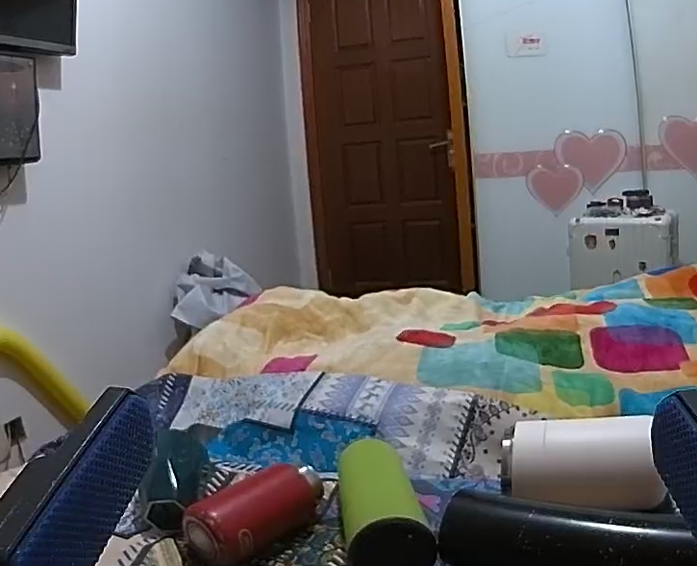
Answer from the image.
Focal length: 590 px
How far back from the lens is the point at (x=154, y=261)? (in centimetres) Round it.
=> It's about 207 centimetres away.
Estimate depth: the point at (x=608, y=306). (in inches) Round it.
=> About 42 inches.
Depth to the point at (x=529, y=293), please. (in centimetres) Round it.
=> Roughly 235 centimetres from the viewpoint.
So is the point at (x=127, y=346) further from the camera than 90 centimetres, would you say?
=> Yes
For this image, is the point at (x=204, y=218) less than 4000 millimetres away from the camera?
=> Yes
